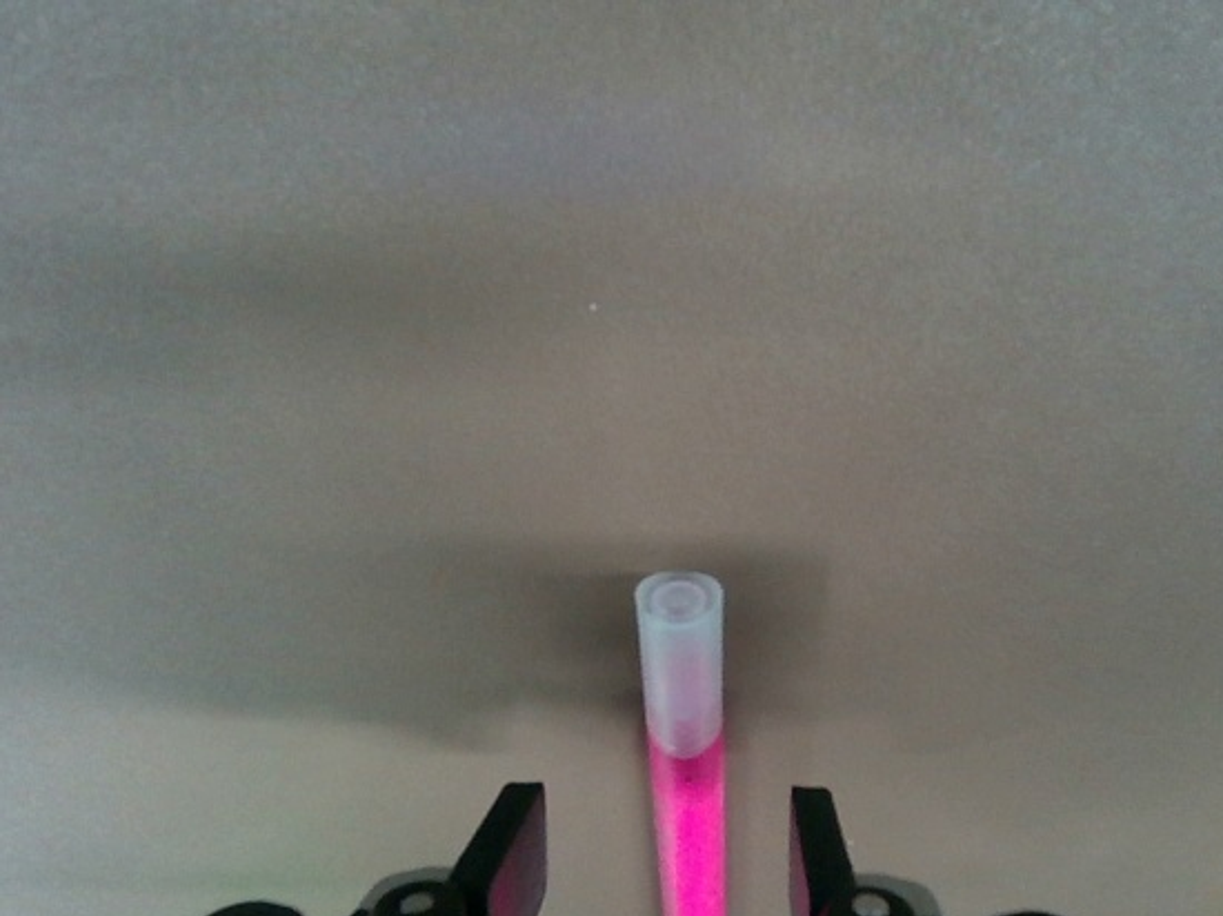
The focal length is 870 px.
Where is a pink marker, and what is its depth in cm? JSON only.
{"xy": [679, 601], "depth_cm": 15.4}
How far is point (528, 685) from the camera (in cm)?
17.3
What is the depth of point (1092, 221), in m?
0.117
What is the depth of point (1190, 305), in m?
0.124
